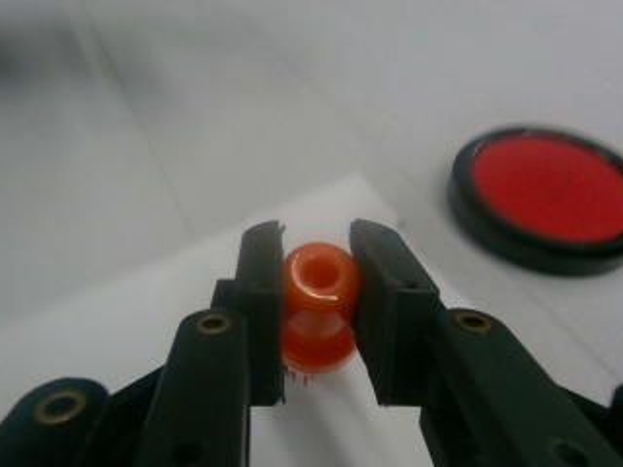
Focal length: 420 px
The surface at 28,152 is at a depth of 0.193 meters.
In camera coordinates, the surface at 520,109 has a depth of 0.214 meters.
For the surface at 76,137 versus the surface at 104,378, closer to the camera is the surface at 104,378.
The estimated depth of the surface at 222,215 from the camera is 0.169 meters.
Going straight from the surface at 222,215 to the surface at 104,378 covers 0.074 meters.
Looking through the camera, the surface at 39,199 is about 0.173 meters away.
